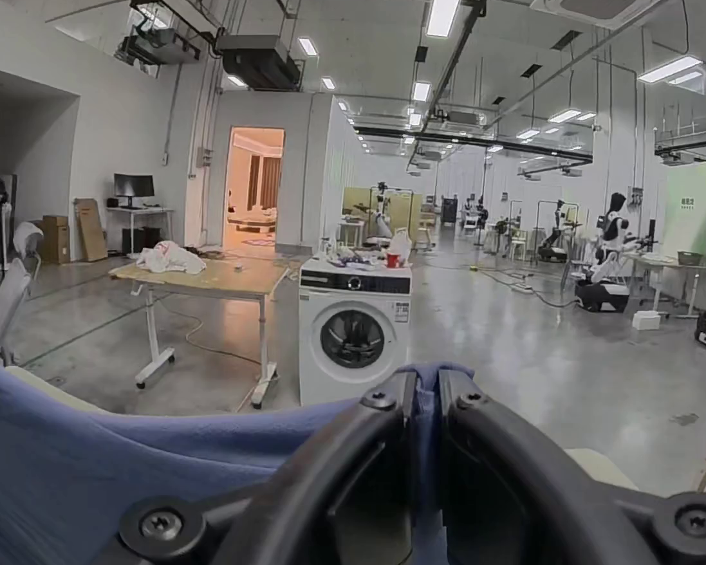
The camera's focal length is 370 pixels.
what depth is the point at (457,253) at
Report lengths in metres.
Approximately 7.32 m.

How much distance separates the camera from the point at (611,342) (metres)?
Approximately 2.97 m.

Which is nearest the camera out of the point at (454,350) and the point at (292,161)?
The point at (454,350).

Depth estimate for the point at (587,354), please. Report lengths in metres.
Approximately 2.79 m.

